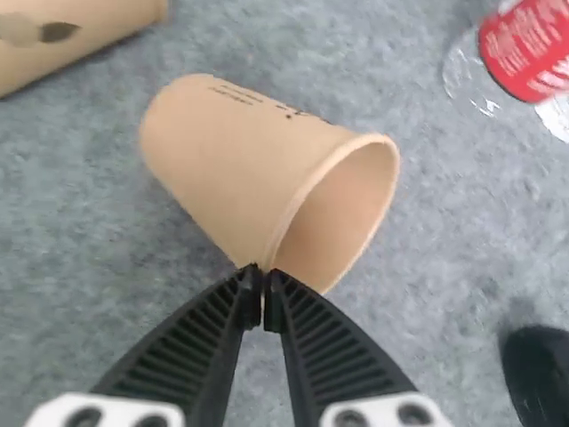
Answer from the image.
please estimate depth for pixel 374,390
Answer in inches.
3.3 inches
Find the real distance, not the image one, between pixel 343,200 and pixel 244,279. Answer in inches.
3.1 inches
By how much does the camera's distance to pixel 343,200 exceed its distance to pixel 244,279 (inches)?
2.4 inches
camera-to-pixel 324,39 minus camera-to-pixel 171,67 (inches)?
1.5 inches
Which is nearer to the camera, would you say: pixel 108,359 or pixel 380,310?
pixel 108,359
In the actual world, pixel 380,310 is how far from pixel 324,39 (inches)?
6.6 inches
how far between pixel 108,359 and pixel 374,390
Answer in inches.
5.2 inches
